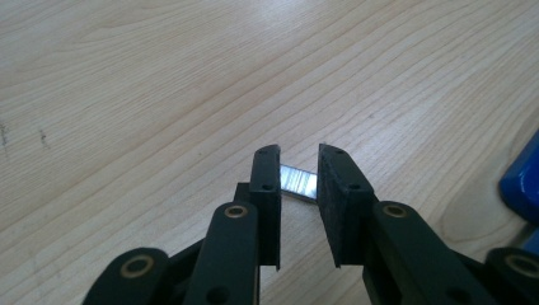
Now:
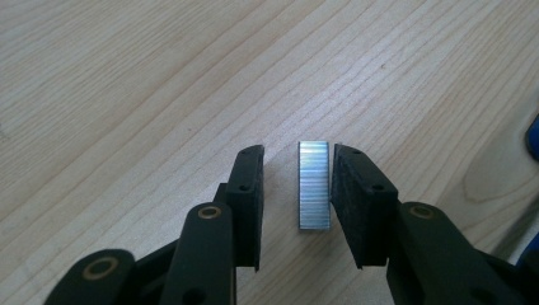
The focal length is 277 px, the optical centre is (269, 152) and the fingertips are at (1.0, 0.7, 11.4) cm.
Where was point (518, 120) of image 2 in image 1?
[490, 170]
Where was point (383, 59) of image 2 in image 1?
[371, 110]
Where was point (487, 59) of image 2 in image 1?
[462, 116]
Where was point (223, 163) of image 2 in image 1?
[225, 184]
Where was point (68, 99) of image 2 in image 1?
[103, 121]
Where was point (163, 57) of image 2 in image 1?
[187, 94]
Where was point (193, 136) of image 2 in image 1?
[203, 159]
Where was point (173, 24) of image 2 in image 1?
[200, 70]
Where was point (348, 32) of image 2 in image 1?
[343, 87]
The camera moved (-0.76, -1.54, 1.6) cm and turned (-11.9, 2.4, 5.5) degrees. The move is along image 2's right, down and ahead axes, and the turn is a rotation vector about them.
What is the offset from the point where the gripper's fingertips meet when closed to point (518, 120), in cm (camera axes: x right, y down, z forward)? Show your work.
In image 1: (490, 170)
Lens distortion: small
Corrected for the turn = (490, 170) rotated by (11.9, -2.4, -5.5) degrees = (473, 92)
Parallax in x = 473 − 518 = -45 px
Pixels from centre = 473 − 269 = 204 px
Depth = (focal length × move right − pixels from centre × move ahead) / parallax = (277 × (-0.76) − 204 × 1.6) / (-45) = (-210.52 − 326.4) / (-45) = -536.92 / (-45) = 11.9 cm
Right of the camera = (x − centre x) × depth / focal length = (518 − 269) × 11.9 / 277 = 10.7 cm
Down from the camera = (y − centre y) × depth / focal length = (120 − 152) × 11.9 / 277 = -1.4 cm
From the fingertips = (right, down, depth) − fingertips = (10.7, -1.4, 11.9) − (1.0, 0.7, 11.4) = (9.7, -2.1, 0.5) cm
Is that point where the fingertips would close? no
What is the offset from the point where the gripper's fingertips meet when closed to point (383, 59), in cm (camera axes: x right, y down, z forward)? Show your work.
In image 1: (371, 110)
Lens distortion: small
Corrected for the turn = (371, 110) rotated by (11.9, -2.4, -5.5) degrees = (356, 40)
Parallax in x = 356 − 383 = -27 px
Pixels from centre = 356 − 269 = 87 px
Depth = (focal length × move right − pixels from centre × move ahead) / parallax = (277 × (-0.76) − 87 × 1.6) / (-27) = (-210.52 − 139.2) / (-27) = -349.72 / (-27) = 13.0 cm
Right of the camera = (x − centre x) × depth / focal length = (383 − 269) × 13.0 / 277 = 5.4 cm
Down from the camera = (y − centre y) × depth / focal length = (59 − 152) × 13.0 / 277 = -4.4 cm
From the fingertips = (right, down, depth) − fingertips = (5.4, -4.4, 13.0) − (1.0, 0.7, 11.4) = (4.4, -5.1, 1.6) cm
Is that point where the fingertips would close? no
